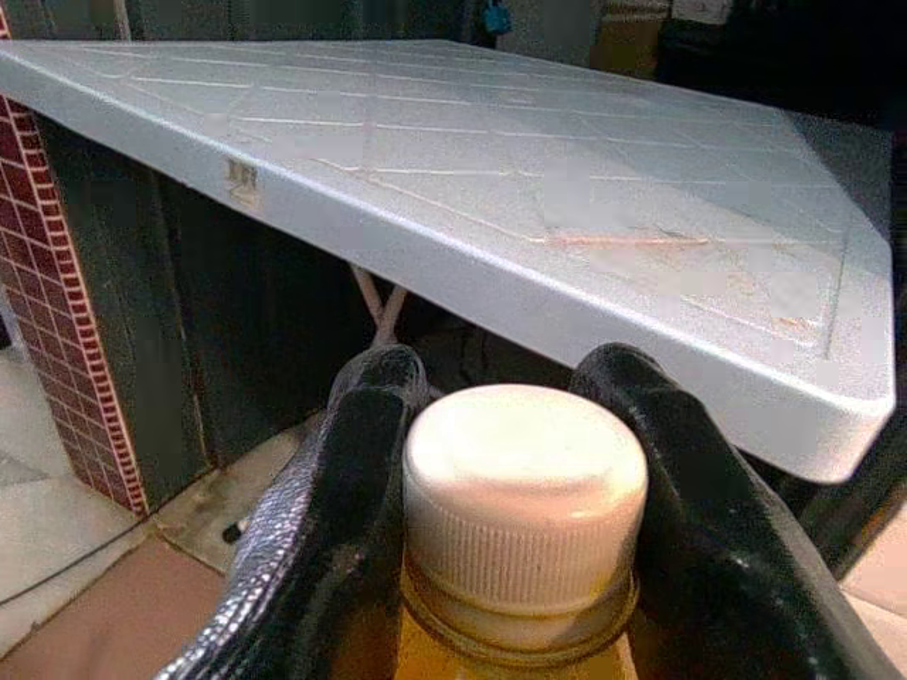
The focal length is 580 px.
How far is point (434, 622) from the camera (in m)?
0.068
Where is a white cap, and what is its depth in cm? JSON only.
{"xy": [525, 475], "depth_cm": 6.3}
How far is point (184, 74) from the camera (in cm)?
54.7
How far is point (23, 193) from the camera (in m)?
0.632
